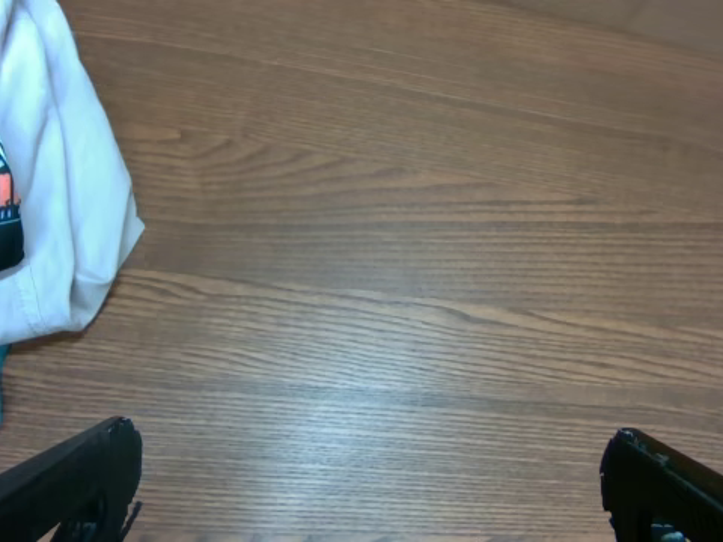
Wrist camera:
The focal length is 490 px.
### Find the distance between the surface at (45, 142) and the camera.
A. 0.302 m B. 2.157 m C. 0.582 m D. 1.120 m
A

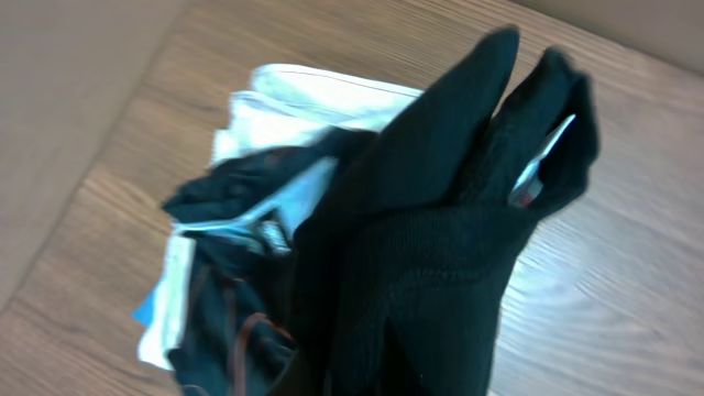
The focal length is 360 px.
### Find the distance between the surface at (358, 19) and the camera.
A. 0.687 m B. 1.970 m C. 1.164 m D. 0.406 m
D

